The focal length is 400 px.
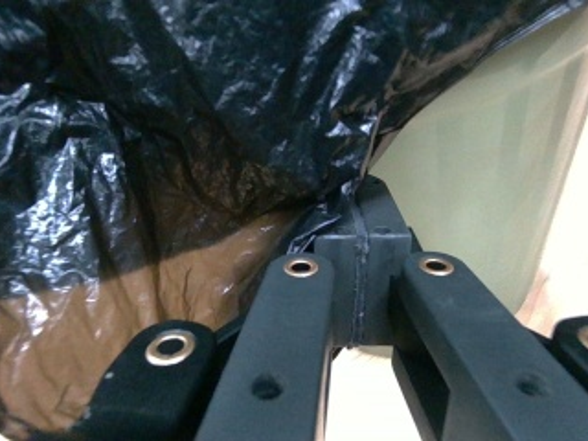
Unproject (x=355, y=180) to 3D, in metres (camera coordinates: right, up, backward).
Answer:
(0.016, 0.010, -0.102)

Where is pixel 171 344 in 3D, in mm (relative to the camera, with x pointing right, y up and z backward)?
(-19, -20, -65)

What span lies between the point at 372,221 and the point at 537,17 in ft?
0.206

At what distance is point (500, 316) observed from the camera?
0.203ft

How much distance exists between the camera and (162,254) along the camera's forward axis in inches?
5.11

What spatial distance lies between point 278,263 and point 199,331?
0.070 feet

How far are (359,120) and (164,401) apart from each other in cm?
7.3

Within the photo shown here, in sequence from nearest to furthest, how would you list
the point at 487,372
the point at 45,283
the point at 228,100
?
the point at 487,372
the point at 228,100
the point at 45,283

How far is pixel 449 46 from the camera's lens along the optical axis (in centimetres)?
9.0

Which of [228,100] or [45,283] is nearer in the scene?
[228,100]

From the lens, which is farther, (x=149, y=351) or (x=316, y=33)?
(x=316, y=33)

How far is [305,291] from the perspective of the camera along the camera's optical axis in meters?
0.071

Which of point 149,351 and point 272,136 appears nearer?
point 149,351

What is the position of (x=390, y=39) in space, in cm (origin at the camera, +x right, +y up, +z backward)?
(2.2, 4.1, -8.9)

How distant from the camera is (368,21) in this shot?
90mm

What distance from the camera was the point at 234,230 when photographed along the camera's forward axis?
0.394 feet

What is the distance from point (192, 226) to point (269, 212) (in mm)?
26

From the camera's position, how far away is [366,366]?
0.233 metres

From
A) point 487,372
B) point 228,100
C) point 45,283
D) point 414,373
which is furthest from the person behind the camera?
point 45,283

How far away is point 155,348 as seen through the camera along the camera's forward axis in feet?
0.207

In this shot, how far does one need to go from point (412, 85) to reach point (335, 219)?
0.038m

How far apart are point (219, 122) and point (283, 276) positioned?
0.047m

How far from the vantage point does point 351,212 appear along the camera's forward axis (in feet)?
0.326
